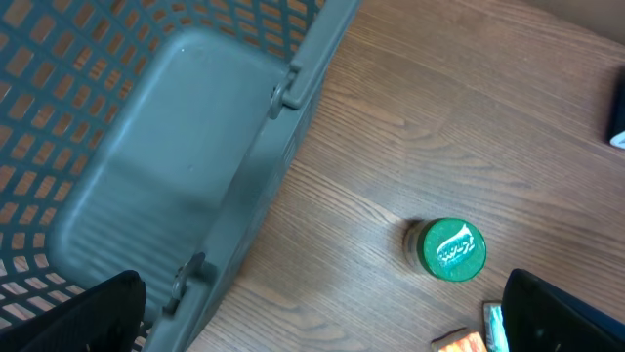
1. Is the basket at (195, 147) less than 50 centimetres out from the lens? Yes or no?
Yes.
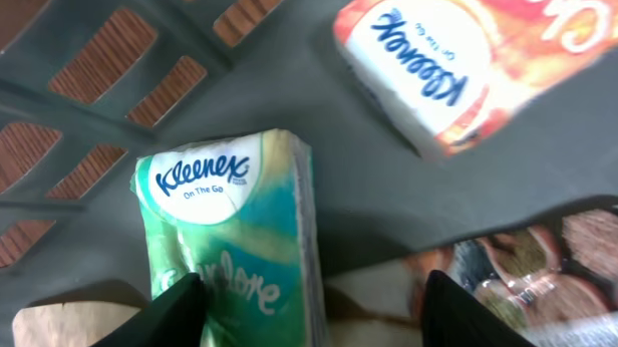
2. Is pixel (54, 207) less than 7 centimetres out from the lens? Yes or no?
No.
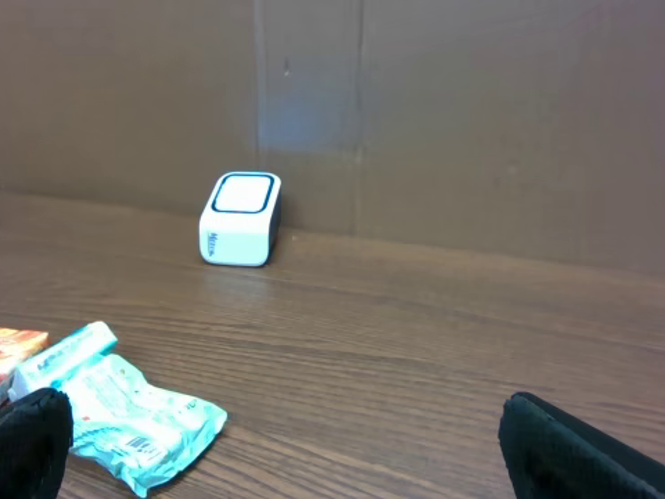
3. Is the cardboard wall at (473, 126) less than 100 centimetres out from the lens? Yes or no?
Yes.
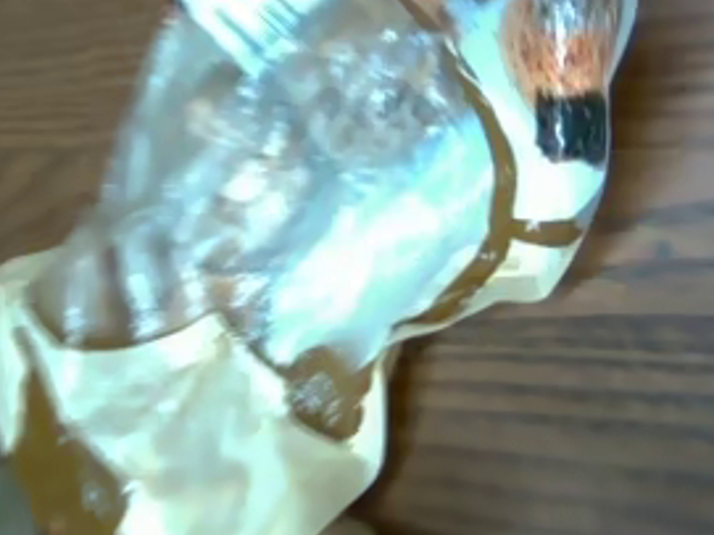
4. Is pixel (175, 509) less than 9 centimetres out from the lens? Yes or no?
No.
